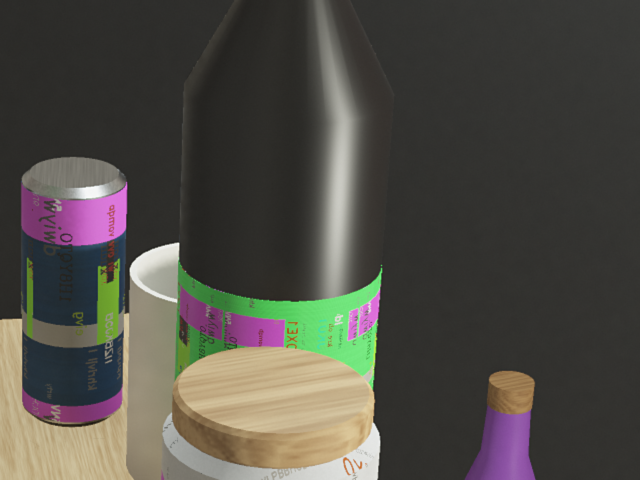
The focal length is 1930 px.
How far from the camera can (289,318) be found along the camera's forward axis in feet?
2.63

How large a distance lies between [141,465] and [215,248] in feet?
0.65

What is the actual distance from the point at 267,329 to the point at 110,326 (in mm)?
214

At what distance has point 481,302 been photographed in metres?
1.57

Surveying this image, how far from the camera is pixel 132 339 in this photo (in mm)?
942

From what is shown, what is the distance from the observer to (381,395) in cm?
163.8

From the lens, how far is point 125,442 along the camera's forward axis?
1001 millimetres

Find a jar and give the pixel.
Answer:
(270,419)

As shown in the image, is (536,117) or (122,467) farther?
(536,117)

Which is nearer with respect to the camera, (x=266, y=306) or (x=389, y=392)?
(x=266, y=306)

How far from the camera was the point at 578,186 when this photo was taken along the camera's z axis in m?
1.50

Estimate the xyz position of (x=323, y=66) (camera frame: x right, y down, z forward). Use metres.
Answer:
(0.001, -0.069, 0.773)

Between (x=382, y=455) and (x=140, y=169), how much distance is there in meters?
0.32

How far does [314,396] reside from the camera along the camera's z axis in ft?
2.44

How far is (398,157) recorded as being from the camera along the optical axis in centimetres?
155.7

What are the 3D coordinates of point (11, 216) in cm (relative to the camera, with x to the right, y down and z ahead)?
(-27.6, -2.1, 173.3)

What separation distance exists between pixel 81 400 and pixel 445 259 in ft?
2.02

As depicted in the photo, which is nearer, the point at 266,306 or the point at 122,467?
the point at 266,306
